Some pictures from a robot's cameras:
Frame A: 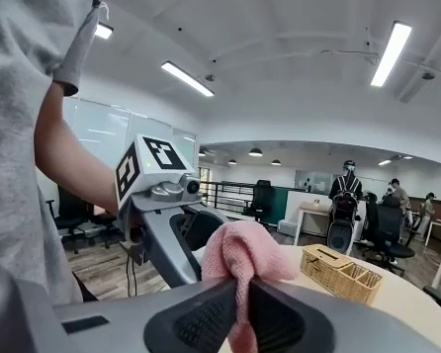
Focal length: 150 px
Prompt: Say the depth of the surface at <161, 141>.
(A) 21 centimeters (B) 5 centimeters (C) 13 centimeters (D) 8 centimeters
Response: (A)

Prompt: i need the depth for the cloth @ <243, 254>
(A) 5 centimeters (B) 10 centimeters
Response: (B)

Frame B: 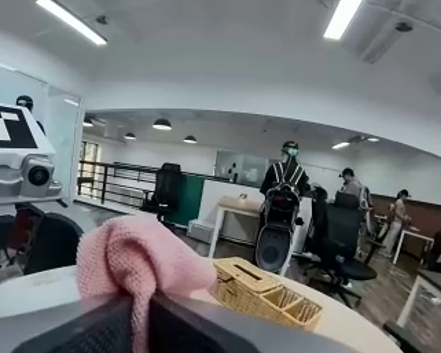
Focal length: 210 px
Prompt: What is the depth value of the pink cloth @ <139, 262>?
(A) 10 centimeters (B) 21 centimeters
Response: (A)

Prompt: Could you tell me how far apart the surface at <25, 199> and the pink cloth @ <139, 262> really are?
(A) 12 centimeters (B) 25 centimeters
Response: (A)

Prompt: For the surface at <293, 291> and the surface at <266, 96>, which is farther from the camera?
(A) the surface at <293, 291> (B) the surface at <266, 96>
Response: (B)

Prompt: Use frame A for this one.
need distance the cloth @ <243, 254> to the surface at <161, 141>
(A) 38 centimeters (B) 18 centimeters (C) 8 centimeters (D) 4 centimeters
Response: (B)

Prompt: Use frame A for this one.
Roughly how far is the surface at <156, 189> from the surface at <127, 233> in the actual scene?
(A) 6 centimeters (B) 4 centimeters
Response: (A)

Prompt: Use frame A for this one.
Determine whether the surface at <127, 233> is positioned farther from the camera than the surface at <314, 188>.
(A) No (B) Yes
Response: (A)

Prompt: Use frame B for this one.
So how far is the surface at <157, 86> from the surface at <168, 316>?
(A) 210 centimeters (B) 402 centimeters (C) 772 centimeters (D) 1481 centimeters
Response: (B)

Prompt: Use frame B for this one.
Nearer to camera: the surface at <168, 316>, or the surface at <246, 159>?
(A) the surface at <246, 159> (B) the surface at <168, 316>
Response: (B)

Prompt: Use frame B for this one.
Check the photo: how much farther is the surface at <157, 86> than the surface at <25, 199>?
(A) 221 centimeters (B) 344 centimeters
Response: (B)

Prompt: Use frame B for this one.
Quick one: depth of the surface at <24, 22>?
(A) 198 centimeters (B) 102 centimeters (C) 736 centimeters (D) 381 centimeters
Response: (A)

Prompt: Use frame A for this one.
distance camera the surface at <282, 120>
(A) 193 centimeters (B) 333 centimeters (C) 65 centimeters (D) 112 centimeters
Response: (B)

